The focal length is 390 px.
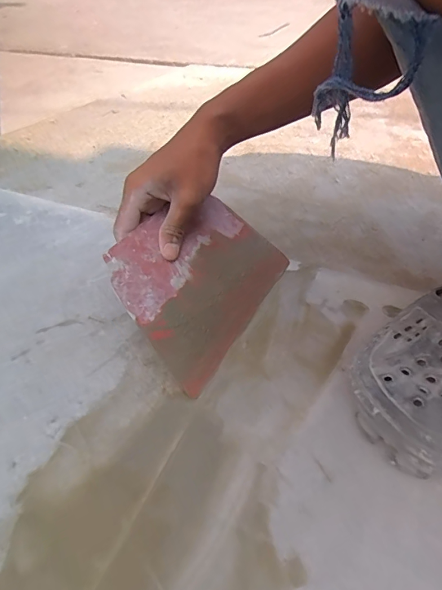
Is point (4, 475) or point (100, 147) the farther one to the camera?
point (100, 147)

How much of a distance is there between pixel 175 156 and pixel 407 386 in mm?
273

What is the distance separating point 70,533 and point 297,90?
0.407 metres

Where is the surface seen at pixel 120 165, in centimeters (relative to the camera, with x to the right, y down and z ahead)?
(-18.2, -23.4, 70.9)

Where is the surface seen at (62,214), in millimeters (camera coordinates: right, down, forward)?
(-233, -119, 580)

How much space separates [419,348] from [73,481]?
0.295 m

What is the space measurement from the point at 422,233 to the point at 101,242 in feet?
1.412

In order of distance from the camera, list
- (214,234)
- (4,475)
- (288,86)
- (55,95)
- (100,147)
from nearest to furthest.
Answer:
1. (4,475)
2. (288,86)
3. (214,234)
4. (100,147)
5. (55,95)

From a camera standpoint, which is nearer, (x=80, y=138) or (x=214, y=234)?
(x=214, y=234)

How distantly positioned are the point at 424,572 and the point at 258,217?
43.1 centimetres

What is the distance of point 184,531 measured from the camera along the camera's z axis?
27.4 cm

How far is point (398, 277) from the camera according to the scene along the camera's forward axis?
459mm

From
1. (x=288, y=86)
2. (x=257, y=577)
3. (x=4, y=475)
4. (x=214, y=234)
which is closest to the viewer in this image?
(x=257, y=577)

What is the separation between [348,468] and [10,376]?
0.310 metres

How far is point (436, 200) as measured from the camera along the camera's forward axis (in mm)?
600

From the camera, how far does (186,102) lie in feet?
3.419

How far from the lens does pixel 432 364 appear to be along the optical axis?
316 mm

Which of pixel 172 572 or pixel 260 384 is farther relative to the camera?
pixel 260 384

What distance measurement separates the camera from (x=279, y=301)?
1.415 ft

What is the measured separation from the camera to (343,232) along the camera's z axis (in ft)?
1.756

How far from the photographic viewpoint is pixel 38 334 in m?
0.412

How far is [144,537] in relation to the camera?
0.895 ft

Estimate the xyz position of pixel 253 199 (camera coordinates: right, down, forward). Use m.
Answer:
(0.051, -0.150, 0.613)
